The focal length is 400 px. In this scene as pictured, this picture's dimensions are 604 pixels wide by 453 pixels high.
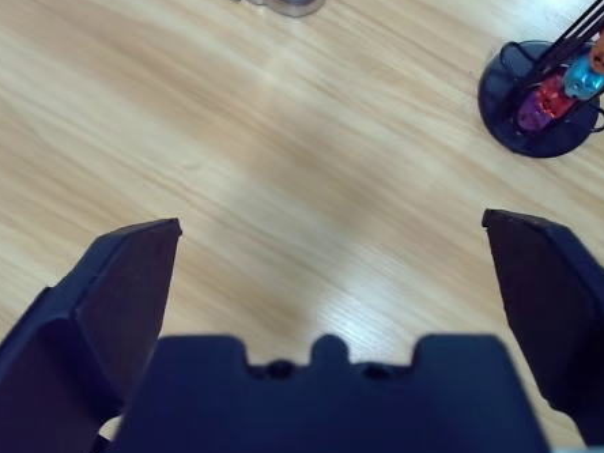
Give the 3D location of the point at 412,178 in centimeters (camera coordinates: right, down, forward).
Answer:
(10.0, -4.3, 36.1)

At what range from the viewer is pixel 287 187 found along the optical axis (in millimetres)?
362

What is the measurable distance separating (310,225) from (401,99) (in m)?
0.144

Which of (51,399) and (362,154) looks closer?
(51,399)

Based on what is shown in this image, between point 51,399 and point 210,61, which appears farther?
point 210,61

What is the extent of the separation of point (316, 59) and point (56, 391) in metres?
0.360

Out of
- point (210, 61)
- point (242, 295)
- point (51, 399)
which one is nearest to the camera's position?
point (51, 399)

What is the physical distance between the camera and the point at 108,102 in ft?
1.230

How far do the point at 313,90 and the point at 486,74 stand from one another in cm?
15.9

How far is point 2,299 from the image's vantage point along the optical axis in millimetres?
352

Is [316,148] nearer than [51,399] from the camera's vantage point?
No

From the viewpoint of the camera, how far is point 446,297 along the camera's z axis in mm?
346

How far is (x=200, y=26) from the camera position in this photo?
384mm

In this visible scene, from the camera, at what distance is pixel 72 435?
0.078m

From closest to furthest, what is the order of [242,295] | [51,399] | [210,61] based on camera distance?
[51,399]
[242,295]
[210,61]

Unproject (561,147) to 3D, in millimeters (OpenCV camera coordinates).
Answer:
(234, -72, 353)

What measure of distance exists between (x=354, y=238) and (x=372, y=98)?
5.15 inches

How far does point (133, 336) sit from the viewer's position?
9.4 centimetres

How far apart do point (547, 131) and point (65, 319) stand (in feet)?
1.264

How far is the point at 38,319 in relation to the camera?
72mm

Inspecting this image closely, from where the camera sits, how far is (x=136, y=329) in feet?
0.311

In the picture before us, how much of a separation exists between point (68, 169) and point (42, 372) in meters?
0.344

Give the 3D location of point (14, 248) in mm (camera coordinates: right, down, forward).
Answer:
(-244, 19, 358)
